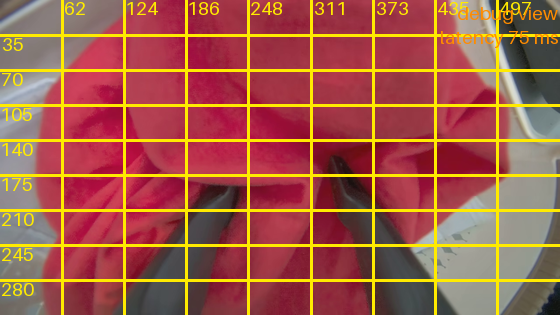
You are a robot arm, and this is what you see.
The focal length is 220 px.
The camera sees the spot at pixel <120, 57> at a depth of 0.079 meters.
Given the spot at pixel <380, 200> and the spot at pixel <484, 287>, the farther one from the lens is the spot at pixel <484, 287>.
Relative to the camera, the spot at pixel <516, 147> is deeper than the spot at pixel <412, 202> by 0.053 meters.
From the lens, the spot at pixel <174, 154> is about 0.077 meters away.
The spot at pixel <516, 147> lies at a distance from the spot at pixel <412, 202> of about 0.119 meters.
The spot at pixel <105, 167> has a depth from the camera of 0.086 meters.
